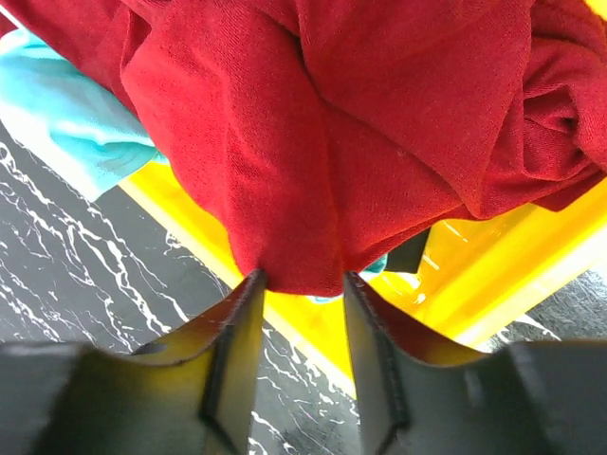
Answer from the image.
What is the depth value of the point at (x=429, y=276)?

23.6 cm

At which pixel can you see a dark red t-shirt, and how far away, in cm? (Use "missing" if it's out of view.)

(x=379, y=114), 13.3 cm

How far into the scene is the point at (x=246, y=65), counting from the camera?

11.9 cm

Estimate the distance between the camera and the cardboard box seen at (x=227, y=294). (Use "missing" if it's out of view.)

missing

